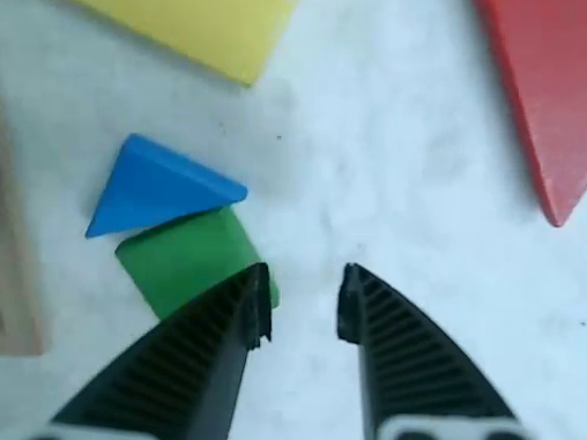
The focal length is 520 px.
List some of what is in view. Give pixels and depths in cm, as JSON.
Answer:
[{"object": "small blue triangle", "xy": [155, 186], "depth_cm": 13.9}]

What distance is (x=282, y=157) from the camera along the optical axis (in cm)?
14.4

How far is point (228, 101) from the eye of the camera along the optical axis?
5.43 inches

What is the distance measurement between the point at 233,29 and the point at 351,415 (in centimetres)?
13.4

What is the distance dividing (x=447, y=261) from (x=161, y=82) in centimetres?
9.5

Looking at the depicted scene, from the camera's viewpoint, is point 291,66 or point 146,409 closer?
point 146,409

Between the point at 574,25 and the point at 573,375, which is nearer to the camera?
the point at 574,25

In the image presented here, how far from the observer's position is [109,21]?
13.0cm

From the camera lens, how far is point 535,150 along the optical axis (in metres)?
0.132

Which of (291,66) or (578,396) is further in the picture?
(578,396)

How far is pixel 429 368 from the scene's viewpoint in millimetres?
96

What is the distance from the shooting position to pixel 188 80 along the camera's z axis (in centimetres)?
13.5

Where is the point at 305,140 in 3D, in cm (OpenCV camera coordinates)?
(0.3, -2.2, 14.2)

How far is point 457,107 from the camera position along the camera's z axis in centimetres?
13.7

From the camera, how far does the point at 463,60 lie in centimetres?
13.1

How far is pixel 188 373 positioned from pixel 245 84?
0.238 ft

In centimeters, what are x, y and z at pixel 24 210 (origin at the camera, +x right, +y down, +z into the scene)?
(-8.0, -0.3, 15.5)

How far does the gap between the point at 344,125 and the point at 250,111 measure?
0.026m
